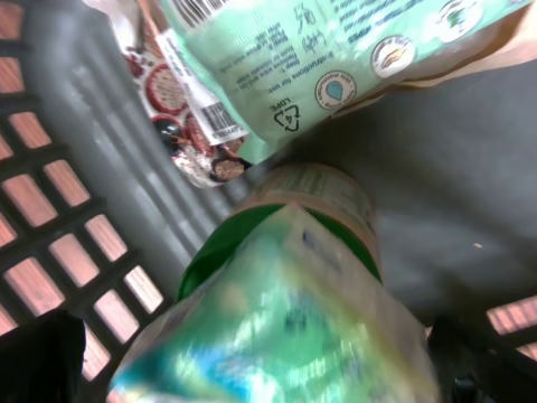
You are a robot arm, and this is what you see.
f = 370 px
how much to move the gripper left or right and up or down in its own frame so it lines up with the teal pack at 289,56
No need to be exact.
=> Right 1 cm, then up 6 cm.
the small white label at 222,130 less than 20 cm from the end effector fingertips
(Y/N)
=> Y.
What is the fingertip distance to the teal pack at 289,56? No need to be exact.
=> 8 cm.
